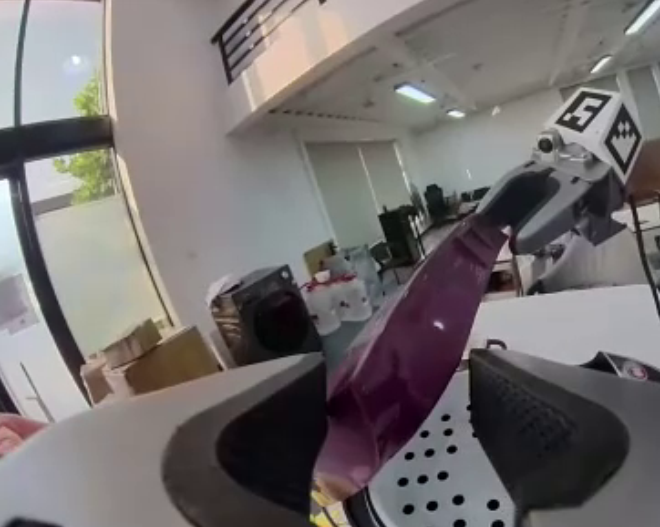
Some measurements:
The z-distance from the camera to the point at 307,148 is 159.0in.
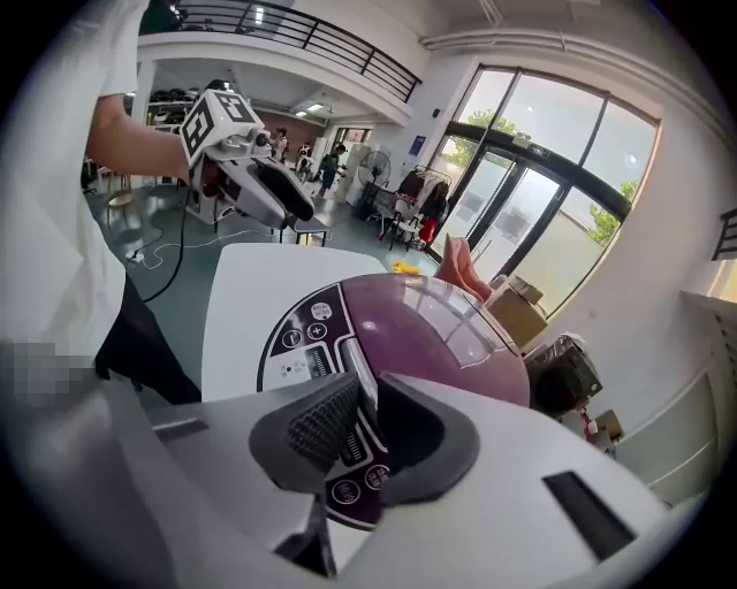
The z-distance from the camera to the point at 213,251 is 56.7in.
